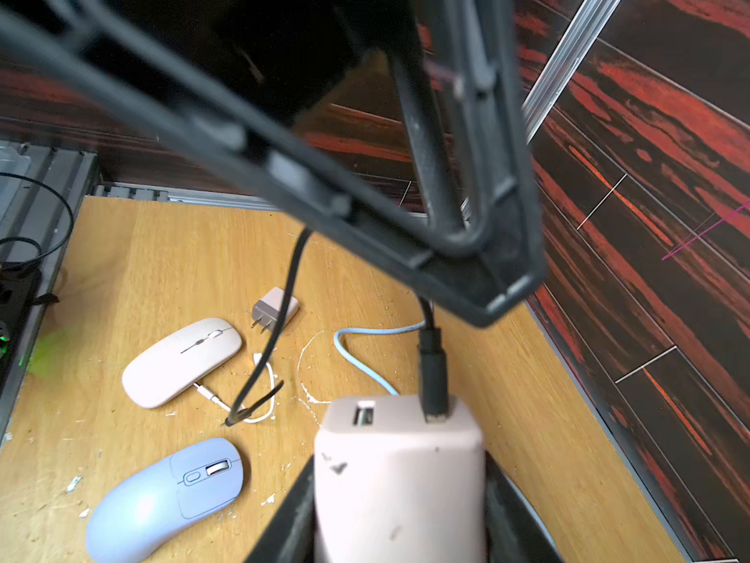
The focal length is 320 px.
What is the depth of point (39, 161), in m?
0.444
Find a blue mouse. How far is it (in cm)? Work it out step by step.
Position in the image: (190, 484)
Edges: (142, 470), (181, 530)
Span in the image = √((181 − 142)² + (530 − 470)²) = 72 px
Actual span ≈ 5.5 cm
Distance = focal length × actual span / span in the image = 320 × 5.5 / 72 = 24.4 cm
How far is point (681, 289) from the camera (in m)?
0.446
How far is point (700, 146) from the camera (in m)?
0.425
